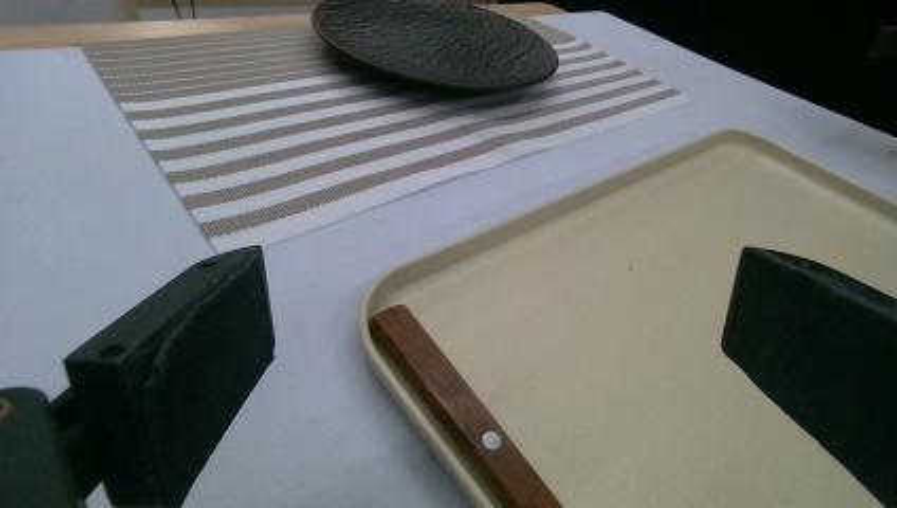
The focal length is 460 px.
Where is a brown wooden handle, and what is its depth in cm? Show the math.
Location: (455, 409)
Endpoints: (446, 428), (482, 401)
Apparent size = √((482 − 446)² + (428 − 401)²) = 45 px
Actual size ≈ 1.5 cm
Distance = focal length × actual size / apparent size = 460 × 1.5 / 45 = 15.3 cm
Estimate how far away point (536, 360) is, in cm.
18.7
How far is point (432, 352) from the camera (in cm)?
16.7
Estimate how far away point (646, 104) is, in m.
0.422
